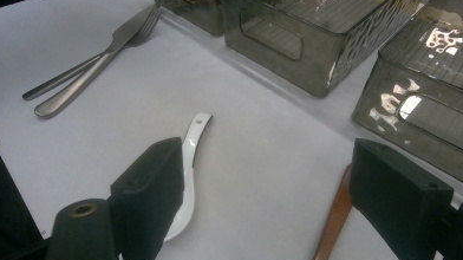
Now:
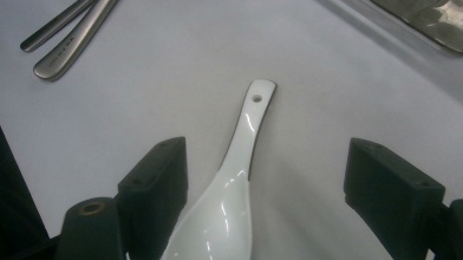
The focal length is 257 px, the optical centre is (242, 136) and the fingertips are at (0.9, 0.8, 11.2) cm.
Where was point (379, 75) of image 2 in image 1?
[276, 109]
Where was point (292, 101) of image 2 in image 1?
[222, 125]
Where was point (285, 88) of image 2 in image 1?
[217, 118]
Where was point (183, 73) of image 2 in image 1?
[149, 112]
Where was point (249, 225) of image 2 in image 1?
[193, 197]
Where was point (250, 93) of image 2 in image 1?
[195, 119]
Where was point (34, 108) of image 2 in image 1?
[30, 136]
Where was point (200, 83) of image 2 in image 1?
[160, 117]
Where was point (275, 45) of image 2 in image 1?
[212, 94]
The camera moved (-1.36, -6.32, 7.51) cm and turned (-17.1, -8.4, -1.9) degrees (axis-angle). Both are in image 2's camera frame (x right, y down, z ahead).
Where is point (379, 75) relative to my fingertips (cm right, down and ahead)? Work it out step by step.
Match in image 1: (276, 109)
Lens distortion: small
Without the rotation = (276, 109) rotated by (17.1, 8.4, 1.9) degrees = (323, 26)
Disparity in x = 323 - 379 = -56 px
Pixels from centre = 323 - 242 = 81 px
Depth = (focal length * move right - pixels from centre * move ahead) / disparity = (257 * (-1.36) - 81 * 7.51) / (-56) = (-349.52 - 608.31) / (-56) = -957.83 / (-56) = 17.1 cm
Right of the camera = (x - centre x) * depth / focal length = (379 - 242) * 17.1 / 257 = 9.1 cm
Down from the camera = (y - centre y) * depth / focal length = (75 - 136) * 17.1 / 257 = -4.1 cm
Offset = (right, down, depth) - fingertips = (9.1, -4.1, 17.1) - (0.9, 0.8, 11.2) = (8.2, -4.9, 5.9) cm
Would the fingertips close on that exact spot? no
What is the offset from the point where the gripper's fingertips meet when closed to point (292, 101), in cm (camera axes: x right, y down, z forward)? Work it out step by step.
Match in image 1: (222, 125)
Lens distortion: small
Without the rotation = (222, 125) rotated by (17.1, 8.4, 1.9) degrees = (262, 45)
Disparity in y = 45 - 101 = -56 px
Pixels from centre = 45 - 136 = -91 px
Depth = (focal length * move down - pixels from centre * move ahead) / disparity = (257 * (-6.32) - (-91) * 7.51) / (-56) = (-1624.24 - (-683.41)) / (-56) = -940.83 / (-56) = 16.8 cm
Right of the camera = (x - centre x) * depth / focal length = (292 - 242) * 16.8 / 257 = 3.3 cm
Down from the camera = (y - centre y) * depth / focal length = (101 - 136) * 16.8 / 257 = -2.3 cm
Offset = (right, down, depth) - fingertips = (3.3, -2.3, 16.8) - (0.9, 0.8, 11.2) = (2.4, -3.1, 5.6) cm
Would the fingertips close on that exact spot? no
